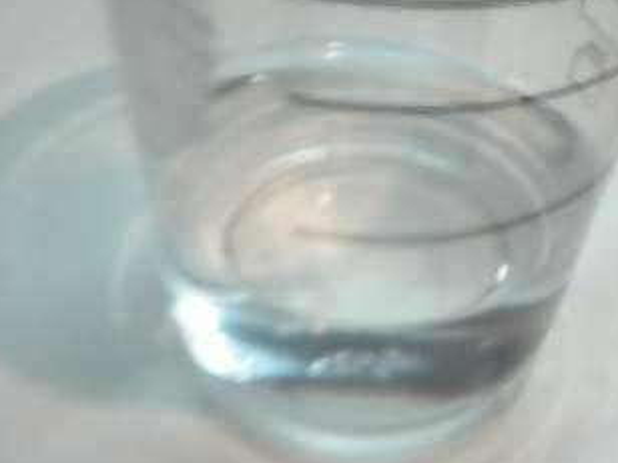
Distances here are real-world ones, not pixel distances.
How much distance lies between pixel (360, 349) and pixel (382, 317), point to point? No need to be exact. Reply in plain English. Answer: I get 0.01 metres.
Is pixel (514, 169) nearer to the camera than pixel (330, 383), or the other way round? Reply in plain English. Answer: Pixel (330, 383) is closer to the camera.
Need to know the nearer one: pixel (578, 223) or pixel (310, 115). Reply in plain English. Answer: It's pixel (578, 223).
